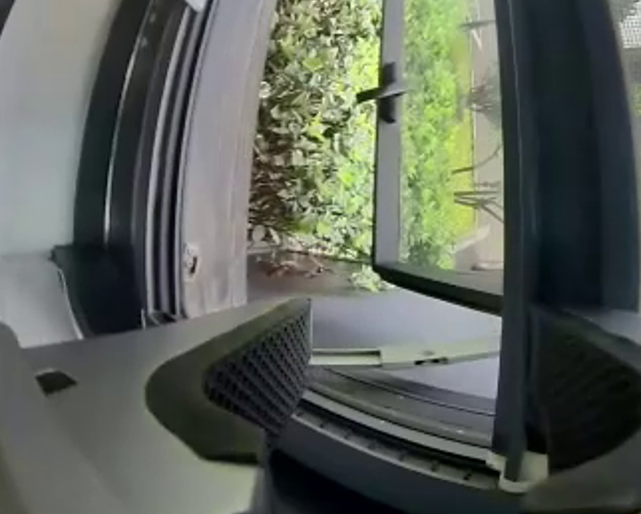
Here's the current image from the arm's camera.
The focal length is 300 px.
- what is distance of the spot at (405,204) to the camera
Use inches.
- 20.2 inches.
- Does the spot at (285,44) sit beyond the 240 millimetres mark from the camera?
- Yes.
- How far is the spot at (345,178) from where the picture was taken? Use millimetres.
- 612 millimetres.
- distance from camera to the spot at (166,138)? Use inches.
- 10.6 inches.
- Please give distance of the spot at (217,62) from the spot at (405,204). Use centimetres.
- 36.5 centimetres.
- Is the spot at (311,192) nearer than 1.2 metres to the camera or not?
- Yes.
